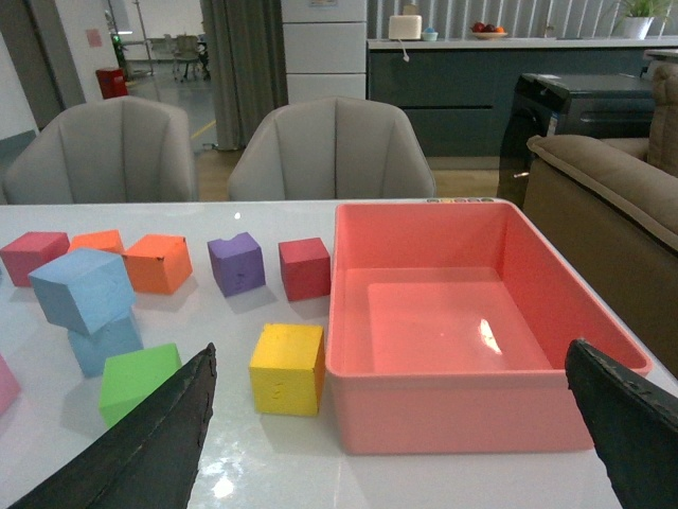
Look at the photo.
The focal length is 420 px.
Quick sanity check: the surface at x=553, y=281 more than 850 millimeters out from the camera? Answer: no
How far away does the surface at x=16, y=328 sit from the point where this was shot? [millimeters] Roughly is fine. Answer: Somewhere near 533 millimeters.
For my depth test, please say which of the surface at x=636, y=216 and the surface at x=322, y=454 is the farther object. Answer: The surface at x=636, y=216 is the farther one.
